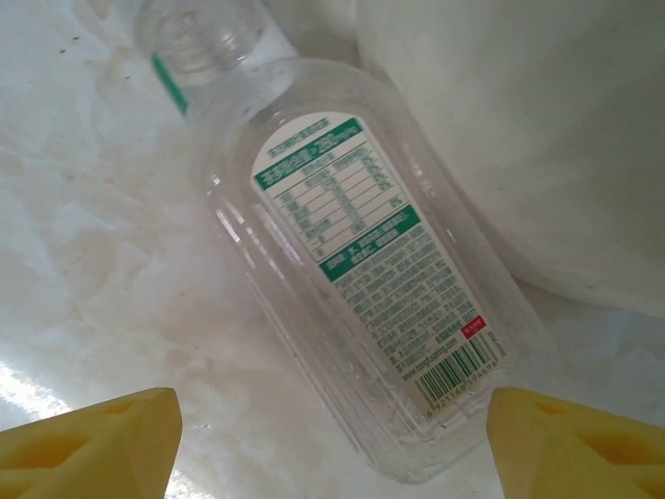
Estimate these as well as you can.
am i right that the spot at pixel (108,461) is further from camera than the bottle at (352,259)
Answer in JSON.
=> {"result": false}
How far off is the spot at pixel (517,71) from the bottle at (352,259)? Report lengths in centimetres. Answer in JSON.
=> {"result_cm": 4.9}
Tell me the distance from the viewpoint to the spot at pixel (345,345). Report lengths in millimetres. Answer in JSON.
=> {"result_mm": 93}
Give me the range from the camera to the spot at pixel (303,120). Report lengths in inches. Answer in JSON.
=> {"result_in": 4.0}
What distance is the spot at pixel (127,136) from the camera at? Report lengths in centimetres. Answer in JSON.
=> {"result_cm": 15.3}
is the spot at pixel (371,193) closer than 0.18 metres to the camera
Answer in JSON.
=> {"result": true}
